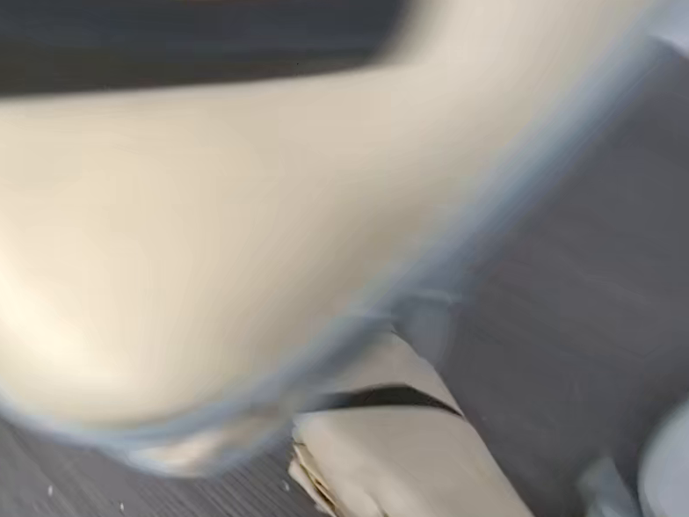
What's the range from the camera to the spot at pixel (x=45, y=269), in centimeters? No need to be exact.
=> 8
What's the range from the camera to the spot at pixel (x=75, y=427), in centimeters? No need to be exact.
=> 8
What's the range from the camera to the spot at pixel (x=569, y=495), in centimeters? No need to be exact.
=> 29
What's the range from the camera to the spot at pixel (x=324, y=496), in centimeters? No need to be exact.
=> 26
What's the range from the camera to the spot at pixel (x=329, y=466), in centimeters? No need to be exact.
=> 25
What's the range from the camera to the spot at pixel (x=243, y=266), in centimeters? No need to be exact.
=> 9
